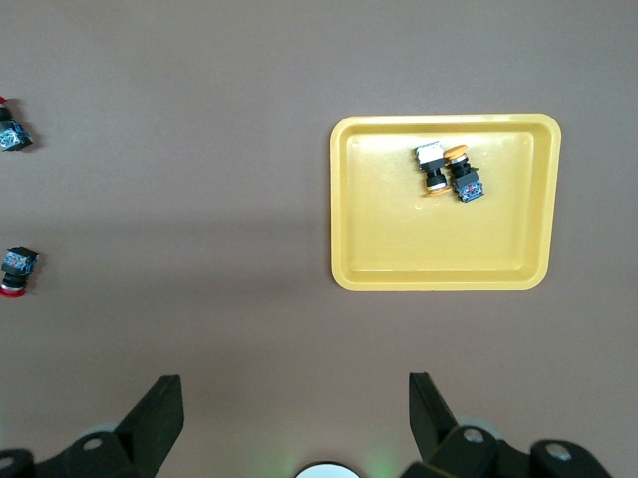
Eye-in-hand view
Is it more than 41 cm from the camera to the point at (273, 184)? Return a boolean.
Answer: true
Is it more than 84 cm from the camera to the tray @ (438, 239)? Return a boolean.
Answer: false
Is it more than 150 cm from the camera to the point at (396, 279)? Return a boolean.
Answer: false
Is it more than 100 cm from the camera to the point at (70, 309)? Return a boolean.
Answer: false
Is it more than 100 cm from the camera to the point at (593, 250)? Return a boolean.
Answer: false
